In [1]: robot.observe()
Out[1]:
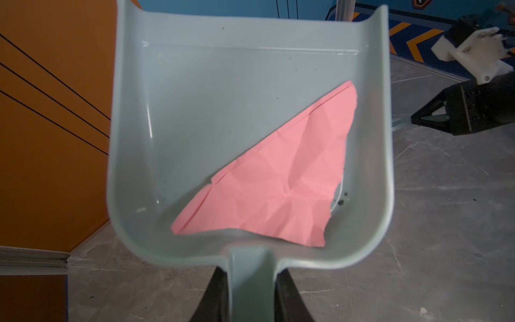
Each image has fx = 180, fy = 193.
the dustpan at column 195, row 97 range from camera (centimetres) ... 10.3
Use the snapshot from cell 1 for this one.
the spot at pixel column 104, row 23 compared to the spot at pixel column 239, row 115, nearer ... spot at pixel column 239, row 115
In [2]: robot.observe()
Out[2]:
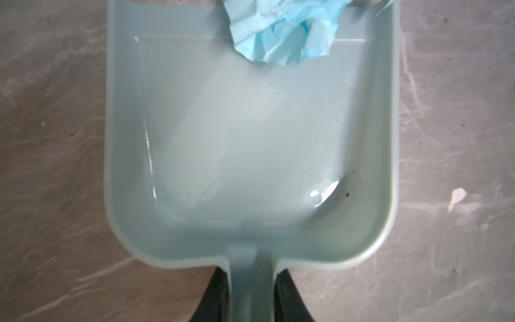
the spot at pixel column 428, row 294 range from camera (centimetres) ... 10.3
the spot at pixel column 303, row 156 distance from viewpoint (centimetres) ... 9.5
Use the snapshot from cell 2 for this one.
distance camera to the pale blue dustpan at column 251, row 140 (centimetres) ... 9.4
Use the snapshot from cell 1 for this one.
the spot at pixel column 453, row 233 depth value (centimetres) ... 32.5
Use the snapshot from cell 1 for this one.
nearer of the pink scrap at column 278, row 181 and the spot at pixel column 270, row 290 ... spot at pixel column 270, row 290
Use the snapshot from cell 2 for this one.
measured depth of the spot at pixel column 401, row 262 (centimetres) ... 10.2
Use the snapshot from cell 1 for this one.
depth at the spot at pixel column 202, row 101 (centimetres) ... 10.3
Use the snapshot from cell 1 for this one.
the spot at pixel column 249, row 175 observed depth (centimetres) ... 10.0
